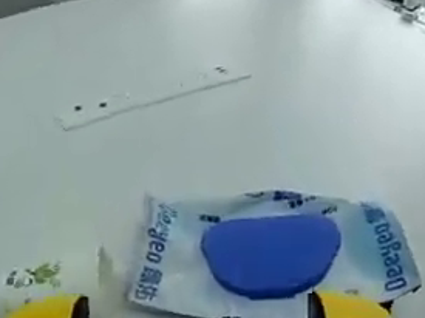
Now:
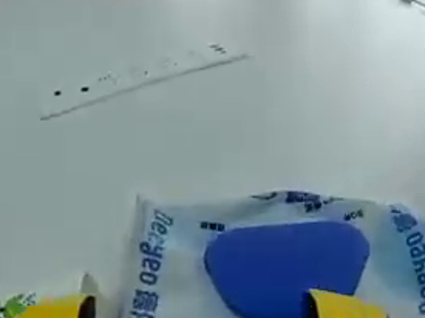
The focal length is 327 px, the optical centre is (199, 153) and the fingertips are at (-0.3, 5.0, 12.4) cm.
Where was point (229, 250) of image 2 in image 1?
[223, 237]
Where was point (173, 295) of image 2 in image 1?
[174, 272]
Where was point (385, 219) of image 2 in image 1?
[356, 213]
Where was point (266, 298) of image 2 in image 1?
[253, 276]
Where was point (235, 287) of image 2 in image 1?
[227, 267]
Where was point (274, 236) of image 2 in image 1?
[261, 227]
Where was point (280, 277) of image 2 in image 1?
[265, 259]
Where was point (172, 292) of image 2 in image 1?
[173, 269]
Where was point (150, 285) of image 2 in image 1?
[155, 263]
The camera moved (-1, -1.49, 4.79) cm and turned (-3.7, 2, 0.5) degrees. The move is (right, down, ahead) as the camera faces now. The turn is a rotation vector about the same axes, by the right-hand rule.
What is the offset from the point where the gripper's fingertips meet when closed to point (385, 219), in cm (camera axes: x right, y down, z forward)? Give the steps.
In image 1: (356, 213)
Lens distortion: too large to triangulate
Depth by eye ≈ 20.0 cm
Right of the camera ≈ 13.1 cm
Down from the camera ≈ 4.7 cm
Offset = (right, down, depth) - fingertips = (13.1, 4.7, 20.0) - (-0.3, 5.0, 12.4) = (13.4, -0.3, 7.6) cm
Between the fingers? no
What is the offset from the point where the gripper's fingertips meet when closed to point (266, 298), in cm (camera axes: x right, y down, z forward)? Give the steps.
In image 1: (253, 276)
Lens distortion: too large to triangulate
Depth by eye ≈ 17.9 cm
Right of the camera ≈ 4.0 cm
Down from the camera ≈ 8.7 cm
Offset = (right, down, depth) - fingertips = (4.0, 8.7, 17.9) - (-0.3, 5.0, 12.4) = (4.3, 3.7, 5.5) cm
Between the fingers? no
